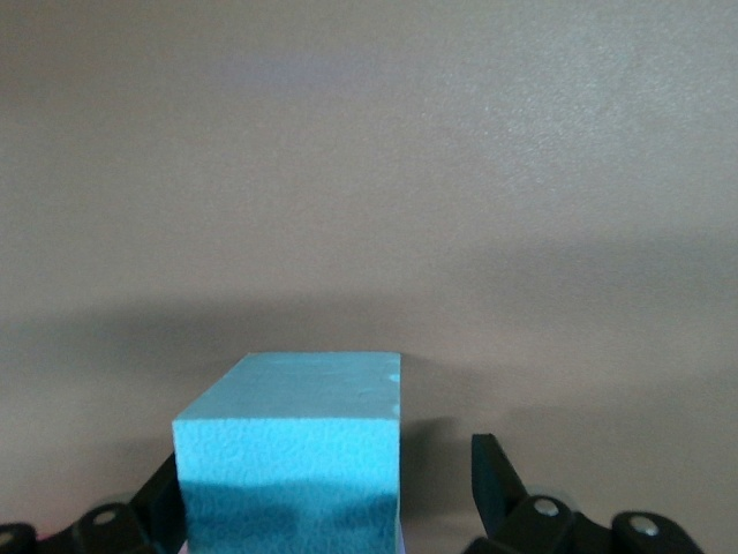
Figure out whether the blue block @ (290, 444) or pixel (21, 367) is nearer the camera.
the blue block @ (290, 444)

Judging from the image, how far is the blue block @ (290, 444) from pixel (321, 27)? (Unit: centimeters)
13.7 cm

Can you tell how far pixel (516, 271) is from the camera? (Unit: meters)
0.163 m

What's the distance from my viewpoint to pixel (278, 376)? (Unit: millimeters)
143 mm

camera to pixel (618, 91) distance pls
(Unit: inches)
6.0 in

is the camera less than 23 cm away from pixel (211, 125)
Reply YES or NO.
YES

